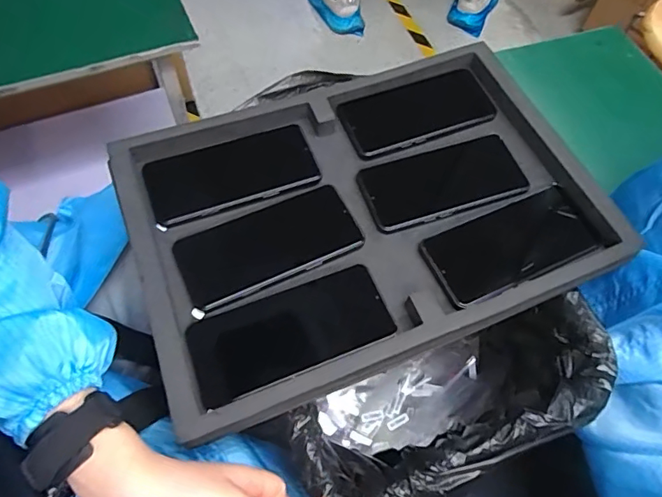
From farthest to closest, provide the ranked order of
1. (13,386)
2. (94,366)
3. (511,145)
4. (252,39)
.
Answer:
(252,39), (511,145), (94,366), (13,386)

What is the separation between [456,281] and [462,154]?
0.510 ft

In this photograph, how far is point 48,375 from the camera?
1.025 feet

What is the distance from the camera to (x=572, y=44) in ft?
2.72

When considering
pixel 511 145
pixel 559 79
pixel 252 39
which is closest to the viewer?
pixel 511 145

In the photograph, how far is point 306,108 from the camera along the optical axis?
514mm

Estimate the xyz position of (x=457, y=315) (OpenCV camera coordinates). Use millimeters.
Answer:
(106, 56, 411)

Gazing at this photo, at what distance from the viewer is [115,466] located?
1.022ft

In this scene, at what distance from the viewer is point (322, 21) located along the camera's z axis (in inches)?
60.57

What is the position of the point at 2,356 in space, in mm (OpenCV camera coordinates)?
(-197, 64, 301)

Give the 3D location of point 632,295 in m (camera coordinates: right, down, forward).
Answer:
(0.295, 0.045, 0.475)

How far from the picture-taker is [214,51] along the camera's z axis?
144.9cm

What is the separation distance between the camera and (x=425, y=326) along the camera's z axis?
40.5 centimetres

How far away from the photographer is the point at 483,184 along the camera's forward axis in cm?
49.5

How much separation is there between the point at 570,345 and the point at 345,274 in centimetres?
24.8

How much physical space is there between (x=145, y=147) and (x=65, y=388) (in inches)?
9.83

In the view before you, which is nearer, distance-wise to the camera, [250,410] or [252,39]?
[250,410]

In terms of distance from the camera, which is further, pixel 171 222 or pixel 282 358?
pixel 171 222

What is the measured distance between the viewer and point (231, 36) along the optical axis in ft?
4.97

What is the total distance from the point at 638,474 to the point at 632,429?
0.04 m

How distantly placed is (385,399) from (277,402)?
14.56 inches

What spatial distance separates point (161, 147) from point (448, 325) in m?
0.33

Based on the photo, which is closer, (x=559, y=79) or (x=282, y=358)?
(x=282, y=358)
